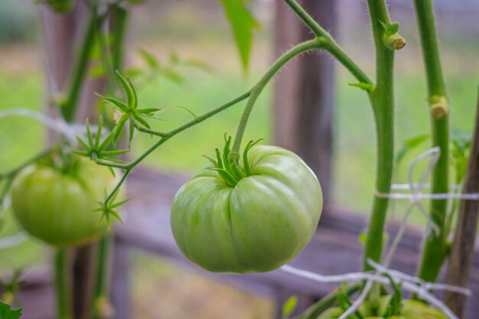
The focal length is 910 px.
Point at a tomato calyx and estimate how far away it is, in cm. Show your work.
Location: (232, 162)
Endpoints: (223, 180), (251, 140)
Size in the image = sqrt((251 - 223)^2 + (180 - 140)^2) = 49 px
Actual size ≈ 2.5 cm
Distance from the camera = focal length * actual size / size in the image = 910 * 2.5 / 49 = 46.4 cm
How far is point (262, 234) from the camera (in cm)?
45.6
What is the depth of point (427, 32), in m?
0.54
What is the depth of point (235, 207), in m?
0.46
